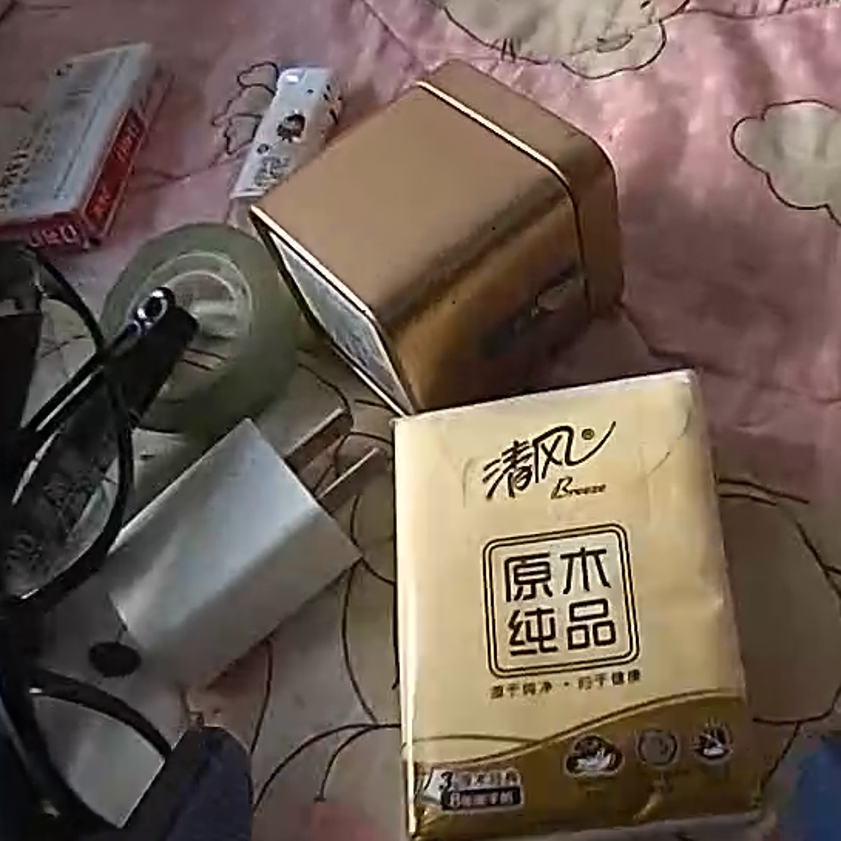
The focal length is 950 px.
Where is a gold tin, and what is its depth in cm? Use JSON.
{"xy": [449, 236], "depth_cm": 15.4}
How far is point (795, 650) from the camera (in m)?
0.162
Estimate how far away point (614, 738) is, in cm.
13.4
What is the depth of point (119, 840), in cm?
8.7
